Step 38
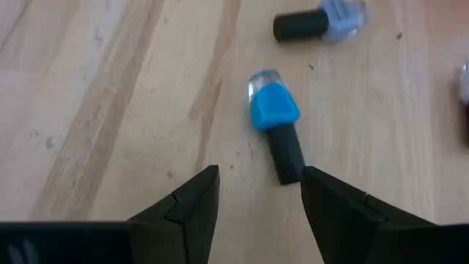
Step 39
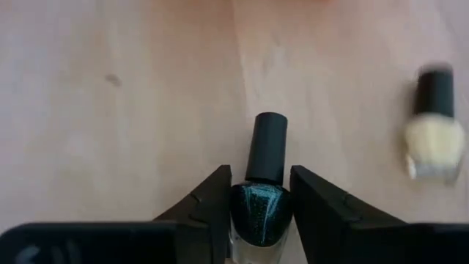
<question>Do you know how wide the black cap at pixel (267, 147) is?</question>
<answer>14 mm wide.</answer>
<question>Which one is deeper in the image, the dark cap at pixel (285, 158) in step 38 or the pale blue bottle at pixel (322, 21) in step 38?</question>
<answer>I think the pale blue bottle.</answer>
